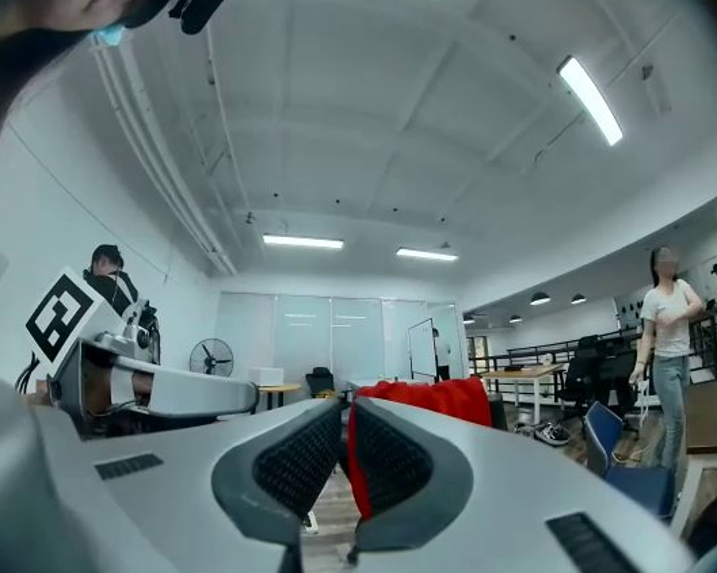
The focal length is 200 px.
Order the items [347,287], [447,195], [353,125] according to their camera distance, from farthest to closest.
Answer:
1. [347,287]
2. [447,195]
3. [353,125]

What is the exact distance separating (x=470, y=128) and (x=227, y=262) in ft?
13.719

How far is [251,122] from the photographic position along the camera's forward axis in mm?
1978

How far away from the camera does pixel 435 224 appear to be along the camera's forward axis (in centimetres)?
406.7

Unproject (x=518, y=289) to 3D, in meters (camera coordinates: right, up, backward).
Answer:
(3.123, -0.026, -3.476)

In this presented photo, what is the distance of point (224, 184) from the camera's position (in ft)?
9.029

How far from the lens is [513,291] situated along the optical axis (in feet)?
11.791

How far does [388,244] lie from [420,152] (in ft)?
6.837

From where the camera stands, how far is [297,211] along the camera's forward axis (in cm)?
334.5

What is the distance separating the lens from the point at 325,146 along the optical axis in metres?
2.484

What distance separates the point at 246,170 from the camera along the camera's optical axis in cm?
261.7

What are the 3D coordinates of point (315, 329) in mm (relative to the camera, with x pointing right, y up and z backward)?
(-835, -841, -3834)

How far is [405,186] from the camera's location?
320.4 cm

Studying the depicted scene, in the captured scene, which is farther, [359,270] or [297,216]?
[359,270]

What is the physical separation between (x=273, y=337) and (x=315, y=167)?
9.910ft

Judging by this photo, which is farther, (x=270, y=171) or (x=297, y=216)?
(x=297, y=216)

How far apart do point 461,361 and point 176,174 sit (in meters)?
6.036

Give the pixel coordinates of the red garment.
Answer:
(438, 396)
